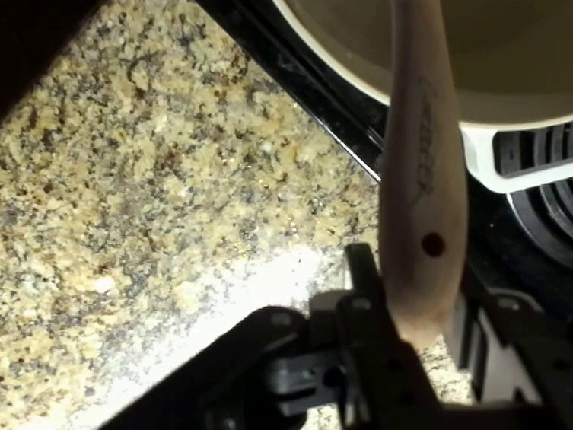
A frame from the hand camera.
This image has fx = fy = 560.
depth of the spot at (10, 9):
112.7 centimetres.
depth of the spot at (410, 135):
15.0 centimetres.
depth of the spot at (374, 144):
36.4 centimetres.
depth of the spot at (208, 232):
44.1 centimetres.
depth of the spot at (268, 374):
11.3 centimetres.
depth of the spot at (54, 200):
42.4 centimetres.
